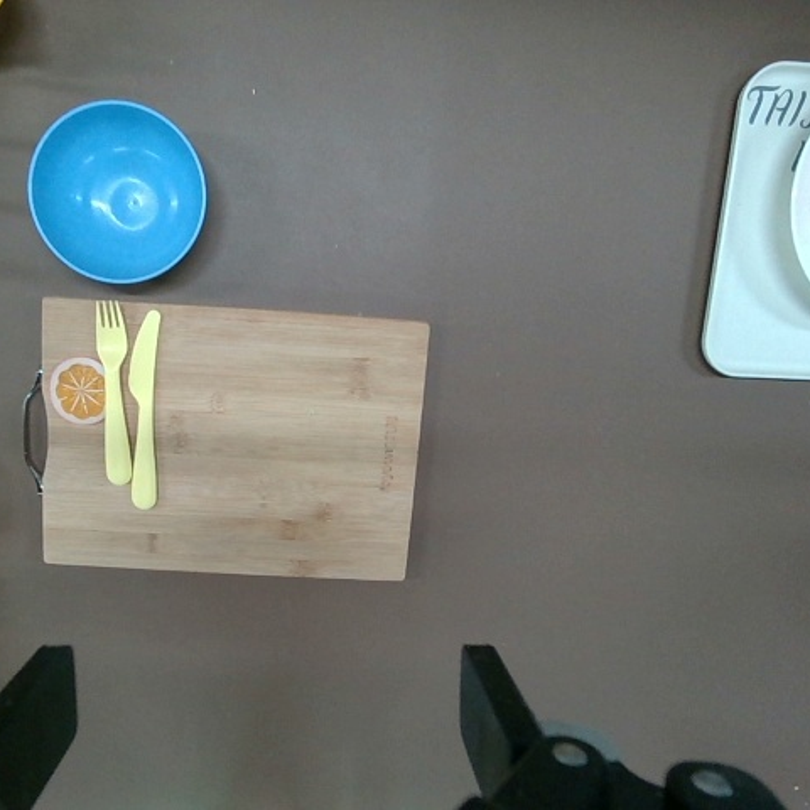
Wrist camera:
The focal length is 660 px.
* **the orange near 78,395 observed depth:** 55.9 cm
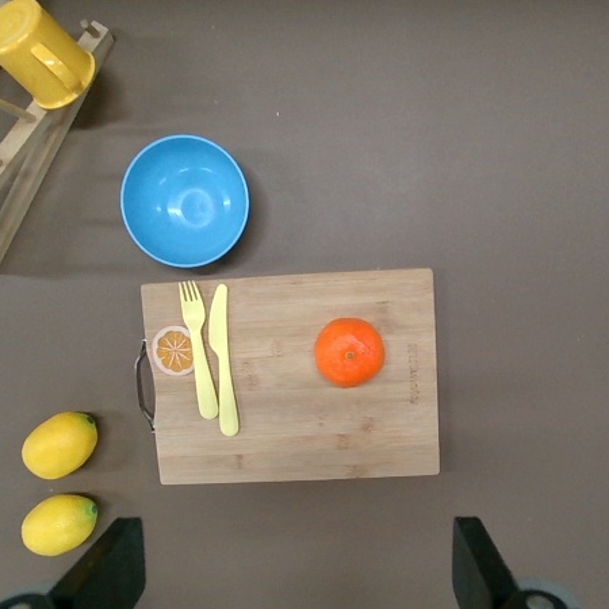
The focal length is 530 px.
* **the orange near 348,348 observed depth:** 53.3 cm
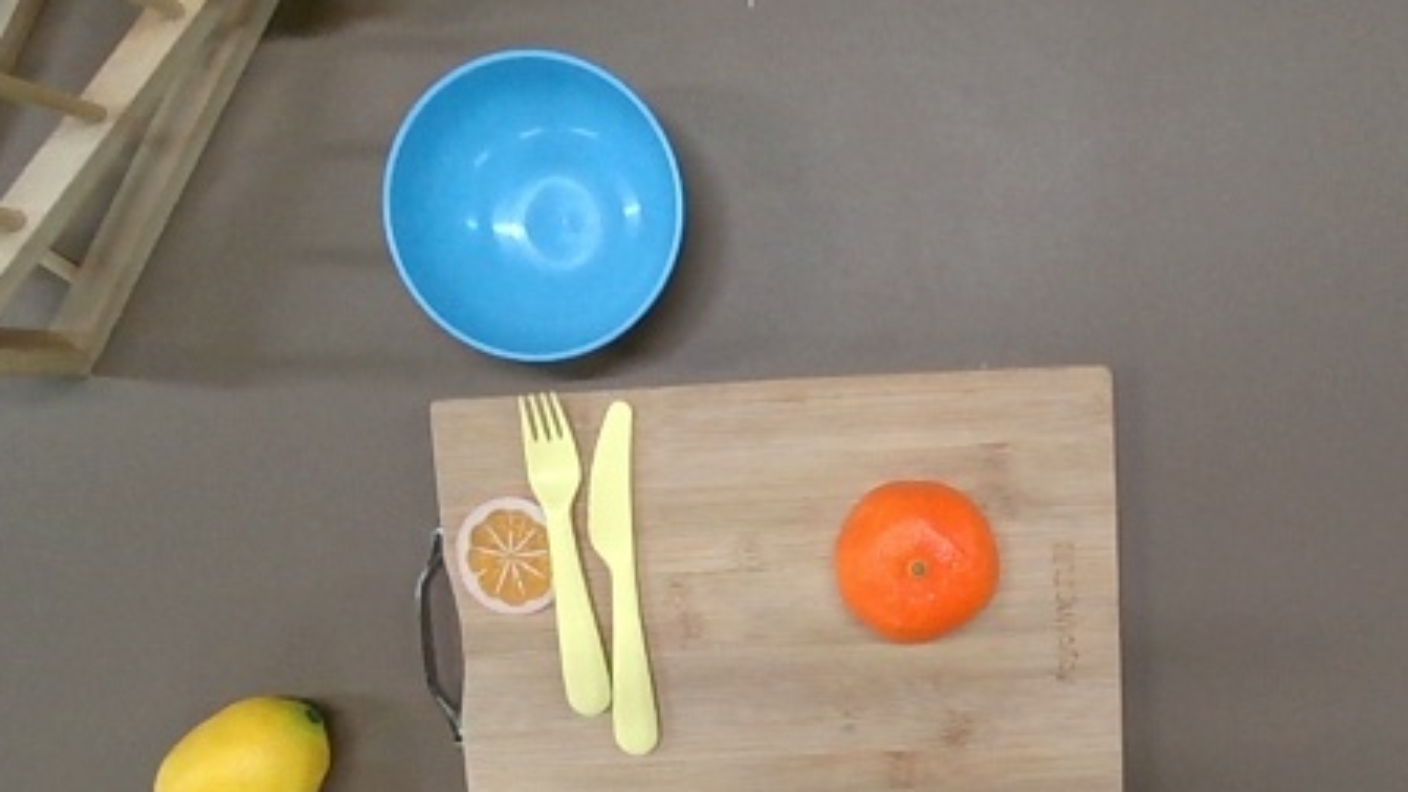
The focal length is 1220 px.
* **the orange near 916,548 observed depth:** 53.1 cm
